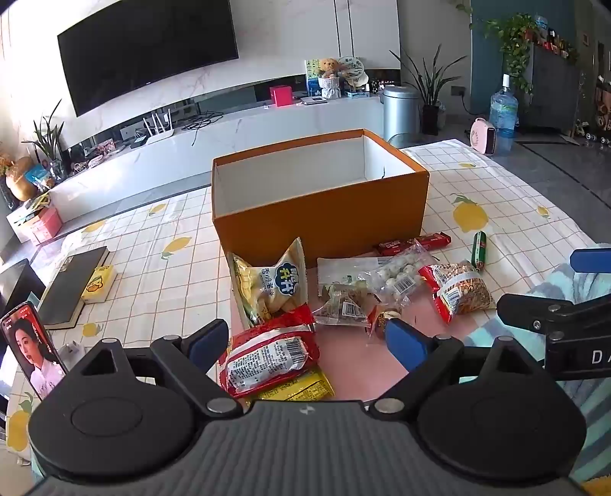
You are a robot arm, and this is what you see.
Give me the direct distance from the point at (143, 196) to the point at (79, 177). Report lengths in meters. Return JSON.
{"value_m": 0.54}
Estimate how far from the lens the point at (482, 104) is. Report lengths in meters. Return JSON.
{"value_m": 2.04}
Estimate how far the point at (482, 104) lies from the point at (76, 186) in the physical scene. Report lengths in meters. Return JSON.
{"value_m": 3.46}
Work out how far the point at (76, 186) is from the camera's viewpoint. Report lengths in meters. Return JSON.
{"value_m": 1.48}
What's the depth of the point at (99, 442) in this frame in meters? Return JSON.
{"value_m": 0.04}
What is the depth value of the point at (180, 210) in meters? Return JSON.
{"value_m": 0.58}
